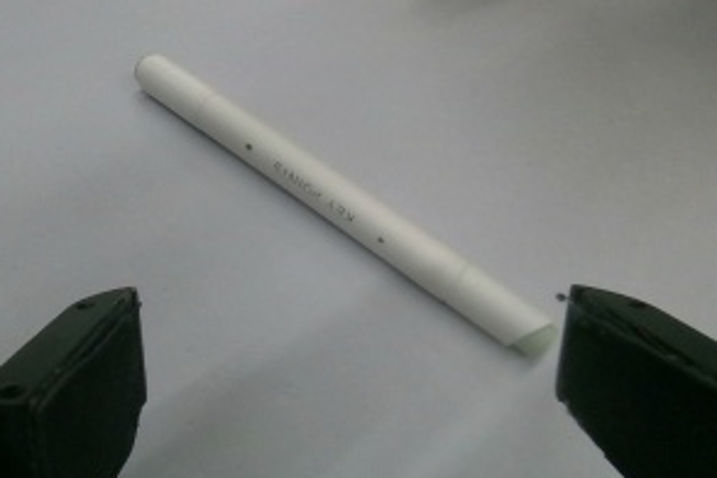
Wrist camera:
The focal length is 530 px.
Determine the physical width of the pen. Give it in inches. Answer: 0.5
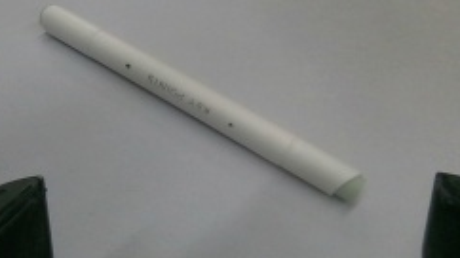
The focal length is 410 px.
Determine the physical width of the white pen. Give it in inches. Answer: 0.5
